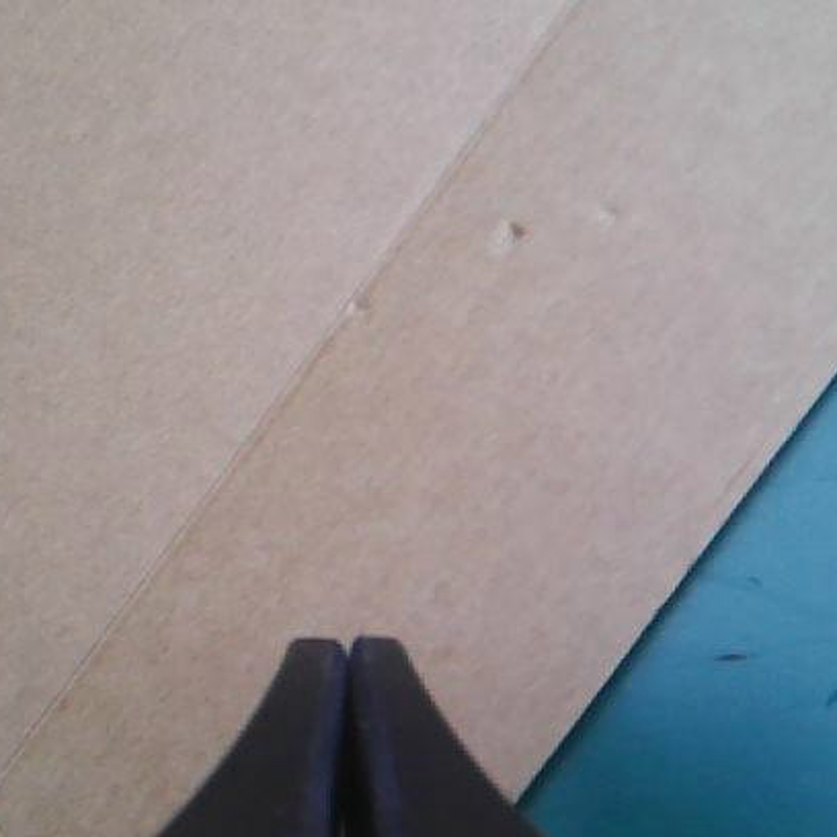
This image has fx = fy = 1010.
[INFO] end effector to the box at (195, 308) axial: 15 centimeters
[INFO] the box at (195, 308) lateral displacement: left by 4 centimeters
